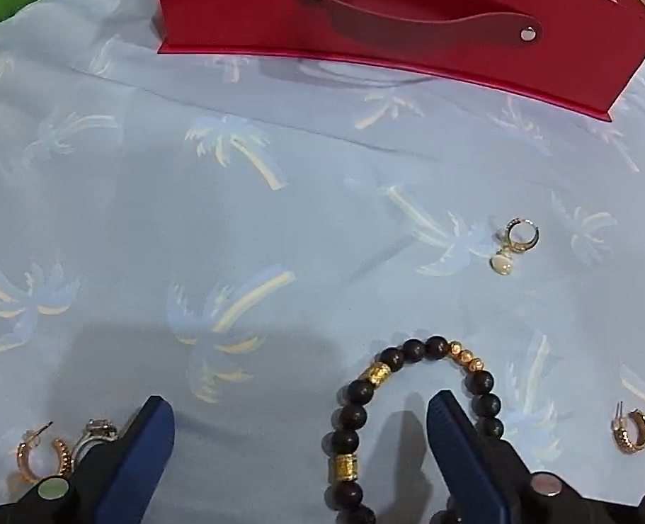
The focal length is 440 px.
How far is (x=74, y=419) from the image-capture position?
112 millimetres

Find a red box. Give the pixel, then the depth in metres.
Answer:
[397, 0], 0.216 metres

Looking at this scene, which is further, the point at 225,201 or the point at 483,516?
the point at 225,201

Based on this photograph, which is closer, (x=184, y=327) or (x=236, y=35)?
(x=184, y=327)

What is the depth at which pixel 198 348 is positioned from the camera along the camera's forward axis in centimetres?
13.2

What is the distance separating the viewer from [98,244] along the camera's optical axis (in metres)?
0.151

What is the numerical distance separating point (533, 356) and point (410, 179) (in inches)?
3.68

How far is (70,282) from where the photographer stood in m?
0.140

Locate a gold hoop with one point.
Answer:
(39, 452)

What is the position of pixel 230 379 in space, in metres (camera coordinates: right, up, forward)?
(-0.028, -0.036, 0.128)

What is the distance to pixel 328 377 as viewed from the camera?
0.434 ft

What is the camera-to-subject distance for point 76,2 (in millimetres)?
275

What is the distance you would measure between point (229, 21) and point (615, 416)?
28.3 centimetres

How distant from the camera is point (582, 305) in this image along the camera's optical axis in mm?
162

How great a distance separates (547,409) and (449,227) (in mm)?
83

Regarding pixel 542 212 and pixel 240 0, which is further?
pixel 240 0

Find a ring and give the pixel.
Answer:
(96, 431)

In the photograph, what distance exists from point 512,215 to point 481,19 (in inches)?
4.54

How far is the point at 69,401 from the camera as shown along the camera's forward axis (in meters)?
0.114

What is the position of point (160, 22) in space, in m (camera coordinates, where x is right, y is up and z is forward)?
(-0.111, 0.170, 0.258)

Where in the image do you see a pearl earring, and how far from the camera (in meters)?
[514,241], 0.176 meters
